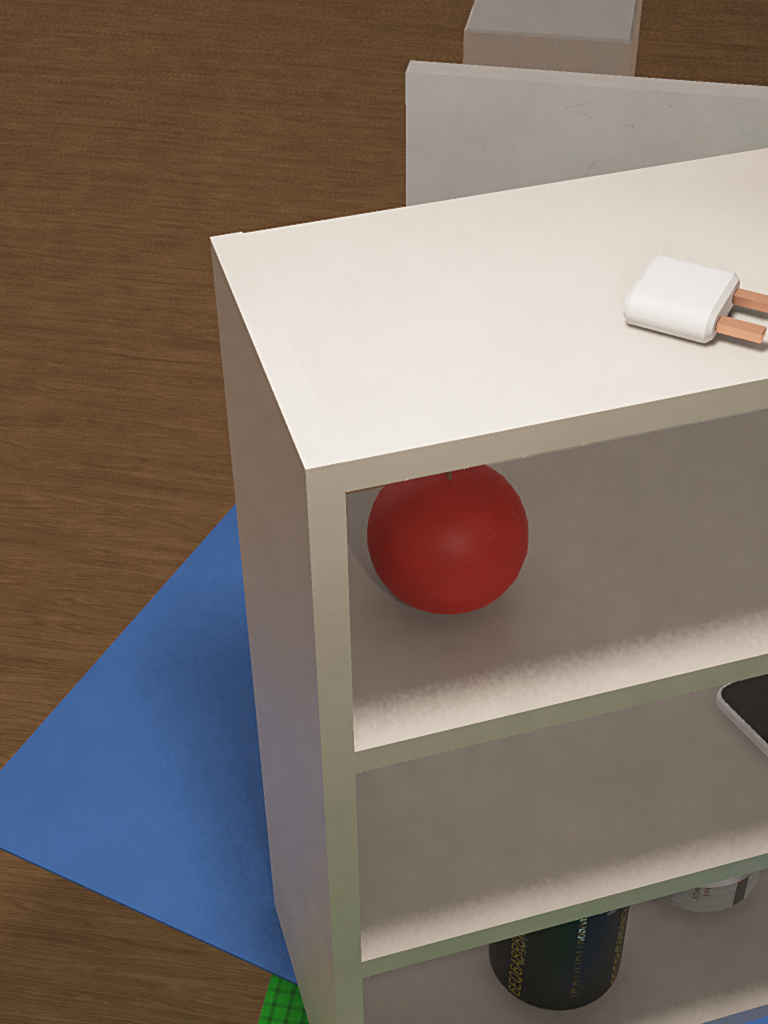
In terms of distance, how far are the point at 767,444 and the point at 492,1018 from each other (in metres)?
0.384

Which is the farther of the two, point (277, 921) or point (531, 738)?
point (277, 921)

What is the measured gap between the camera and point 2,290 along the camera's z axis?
2715 millimetres

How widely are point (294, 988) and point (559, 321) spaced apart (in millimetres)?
522

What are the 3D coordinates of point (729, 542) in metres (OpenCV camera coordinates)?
(0.172, 0.015, 0.767)

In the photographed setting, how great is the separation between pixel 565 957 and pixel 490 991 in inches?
3.01

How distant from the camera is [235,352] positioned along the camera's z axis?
67.3cm

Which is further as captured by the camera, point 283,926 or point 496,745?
point 283,926

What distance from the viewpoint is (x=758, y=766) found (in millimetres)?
867

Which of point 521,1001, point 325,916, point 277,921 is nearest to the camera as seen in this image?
point 325,916

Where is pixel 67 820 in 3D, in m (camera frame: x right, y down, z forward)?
(-0.218, 0.213, 1.063)

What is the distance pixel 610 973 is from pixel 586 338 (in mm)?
466

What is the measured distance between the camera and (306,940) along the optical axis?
0.867m

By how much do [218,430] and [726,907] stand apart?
155.3cm

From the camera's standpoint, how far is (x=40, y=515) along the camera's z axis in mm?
2263

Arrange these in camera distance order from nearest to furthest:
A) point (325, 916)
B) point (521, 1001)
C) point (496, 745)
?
point (325, 916) < point (496, 745) < point (521, 1001)

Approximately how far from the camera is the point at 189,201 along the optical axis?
2941mm

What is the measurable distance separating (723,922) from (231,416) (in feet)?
1.605

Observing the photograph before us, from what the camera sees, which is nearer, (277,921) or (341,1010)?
(341,1010)

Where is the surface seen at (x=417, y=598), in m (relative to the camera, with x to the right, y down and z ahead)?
(0.015, 0.039, 0.702)

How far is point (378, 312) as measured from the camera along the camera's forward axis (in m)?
0.633

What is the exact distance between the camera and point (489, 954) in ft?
3.129

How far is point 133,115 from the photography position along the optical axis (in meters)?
3.208
